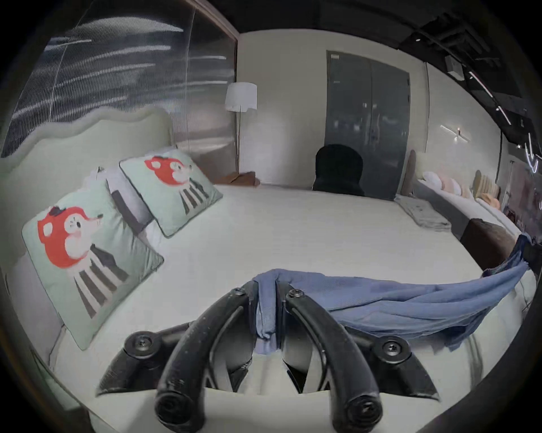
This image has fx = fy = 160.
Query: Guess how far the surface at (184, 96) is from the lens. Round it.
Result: 105 cm
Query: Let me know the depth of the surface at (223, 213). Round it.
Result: 71 cm
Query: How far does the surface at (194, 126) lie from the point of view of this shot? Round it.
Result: 130 cm
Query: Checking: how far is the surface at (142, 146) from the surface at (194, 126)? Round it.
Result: 74 cm
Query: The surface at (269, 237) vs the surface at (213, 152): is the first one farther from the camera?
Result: No
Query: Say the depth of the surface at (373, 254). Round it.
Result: 47 cm
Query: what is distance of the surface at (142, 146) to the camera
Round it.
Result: 72 cm
